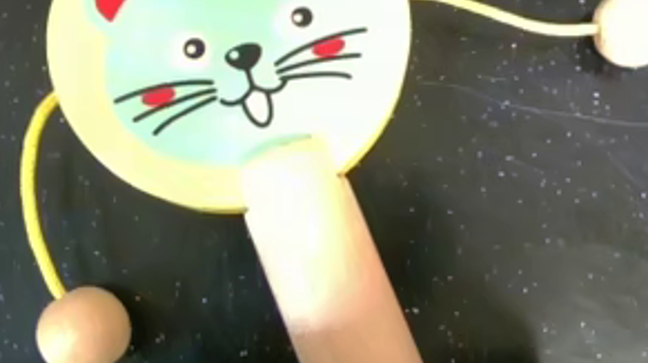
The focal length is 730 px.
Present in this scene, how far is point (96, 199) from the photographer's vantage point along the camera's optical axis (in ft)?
0.384

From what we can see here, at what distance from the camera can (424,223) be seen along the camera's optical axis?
4.43 inches

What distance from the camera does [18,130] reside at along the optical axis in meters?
0.118

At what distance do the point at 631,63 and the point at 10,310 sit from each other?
0.103 m

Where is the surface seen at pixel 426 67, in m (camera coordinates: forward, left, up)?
(0.114, -0.016, 0.018)

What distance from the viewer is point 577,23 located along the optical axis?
0.113 meters

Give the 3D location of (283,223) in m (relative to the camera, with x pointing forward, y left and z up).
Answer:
(0.096, 0.005, -0.005)

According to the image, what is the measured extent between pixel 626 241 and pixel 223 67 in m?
0.067

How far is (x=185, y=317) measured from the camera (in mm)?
114

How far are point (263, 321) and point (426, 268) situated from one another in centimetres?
2.6

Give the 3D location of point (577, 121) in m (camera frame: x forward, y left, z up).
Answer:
(0.112, -0.040, 0.010)

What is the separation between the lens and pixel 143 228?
0.115 m

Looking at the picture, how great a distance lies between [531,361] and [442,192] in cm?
3.0

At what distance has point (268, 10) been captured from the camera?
4.24 inches

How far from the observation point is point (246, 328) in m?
0.112

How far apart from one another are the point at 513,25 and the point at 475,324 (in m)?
0.047

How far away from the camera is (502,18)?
113 millimetres

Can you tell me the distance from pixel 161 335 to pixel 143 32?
0.046 meters
